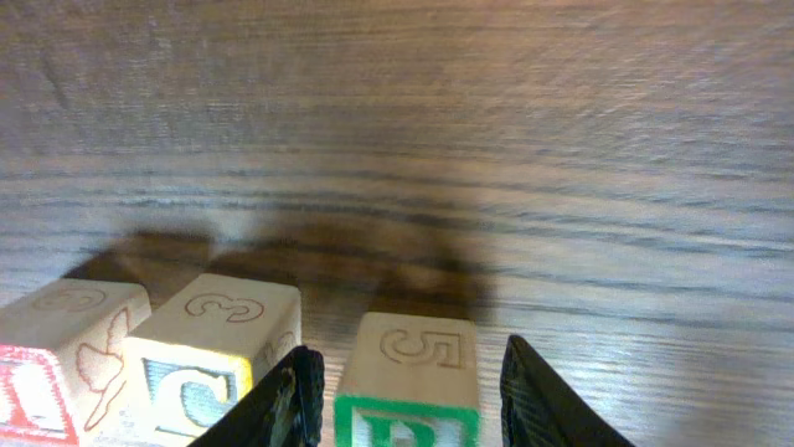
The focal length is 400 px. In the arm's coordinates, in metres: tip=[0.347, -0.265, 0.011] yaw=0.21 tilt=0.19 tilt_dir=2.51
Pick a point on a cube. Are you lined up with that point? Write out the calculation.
Cube: pixel (406, 404)
Spot straight below the gripper: (394, 366)
Offset right in the picture ~ 0.005 m
Offset up in the picture ~ 0.003 m
Picture right, in the arm's axes = (cos(yaw), sin(yaw)) = (cos(0.21), sin(0.21)) = (0.978, 0.208)
Picture up, in the arm's axes = (-sin(yaw), cos(yaw)) = (-0.208, 0.978)
Move = offset right * picture right + offset up * picture up = 0.005 * (0.978, 0.208) + 0.003 * (-0.208, 0.978) = (0.004, 0.004) m
New position = tip + move = (0.347, -0.265) + (0.004, 0.004) = (0.351, -0.261) m
Length of the move = sqrt(0.004**2 + 0.004**2) = 0.006 m
Lined up (within 0.02 m)? 0.006 < 0.02, so yes
